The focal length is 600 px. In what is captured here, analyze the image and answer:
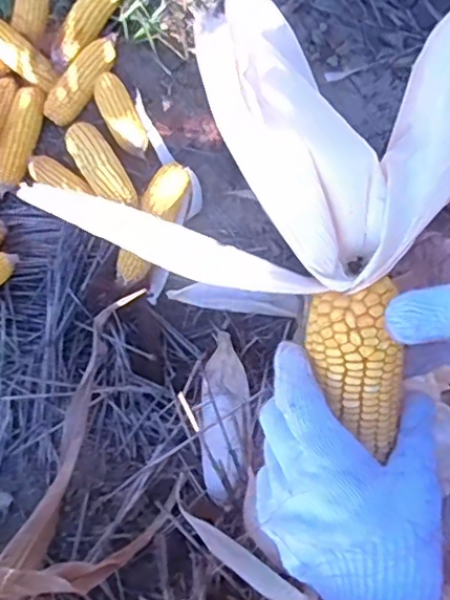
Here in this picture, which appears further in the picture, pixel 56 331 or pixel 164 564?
pixel 56 331

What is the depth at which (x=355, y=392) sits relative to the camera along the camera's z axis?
1.023 ft

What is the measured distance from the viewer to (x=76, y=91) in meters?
0.953

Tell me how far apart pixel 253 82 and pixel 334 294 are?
0.404 feet

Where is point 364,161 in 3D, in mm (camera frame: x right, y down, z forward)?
(71, -71, 309)

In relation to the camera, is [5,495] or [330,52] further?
[330,52]

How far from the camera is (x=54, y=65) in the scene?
3.193 ft

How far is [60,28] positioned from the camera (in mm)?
1003

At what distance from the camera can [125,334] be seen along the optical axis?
84.1 centimetres

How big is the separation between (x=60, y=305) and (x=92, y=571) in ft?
1.211

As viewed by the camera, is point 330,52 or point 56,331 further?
point 330,52

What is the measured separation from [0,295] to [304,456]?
0.719m

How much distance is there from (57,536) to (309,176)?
2.178ft

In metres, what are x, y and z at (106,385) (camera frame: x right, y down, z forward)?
(-0.161, 0.117, 0.817)

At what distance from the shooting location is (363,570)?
280mm

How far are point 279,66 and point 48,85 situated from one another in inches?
29.48

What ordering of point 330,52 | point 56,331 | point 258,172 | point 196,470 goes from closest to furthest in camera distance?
1. point 258,172
2. point 196,470
3. point 56,331
4. point 330,52

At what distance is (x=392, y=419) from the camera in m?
0.320

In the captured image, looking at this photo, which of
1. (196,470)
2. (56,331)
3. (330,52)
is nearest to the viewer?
(196,470)

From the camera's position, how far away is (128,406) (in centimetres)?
81.7

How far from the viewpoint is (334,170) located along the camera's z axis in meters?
0.302

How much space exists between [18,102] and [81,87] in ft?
0.338

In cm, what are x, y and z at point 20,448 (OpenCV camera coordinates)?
(-27.7, 20.2, 81.2)
